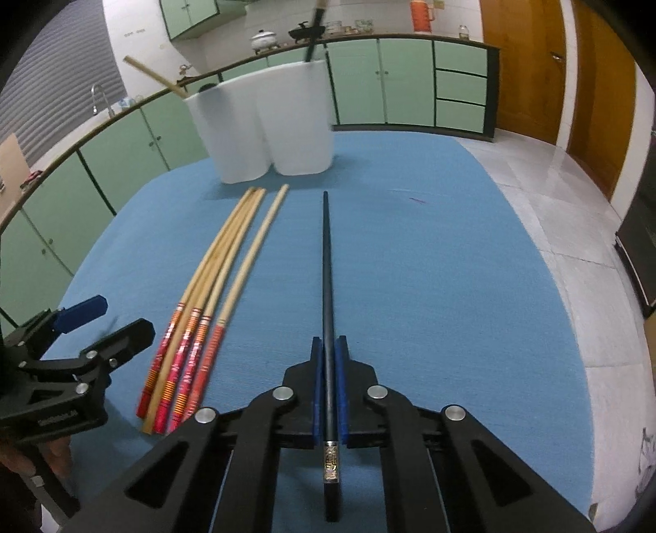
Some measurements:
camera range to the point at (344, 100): 1.538 meters
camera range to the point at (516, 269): 0.141 meters
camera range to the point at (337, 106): 1.596 meters
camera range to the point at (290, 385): 0.083 meters
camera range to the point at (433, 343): 0.124 meters
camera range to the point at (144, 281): 0.196 meters
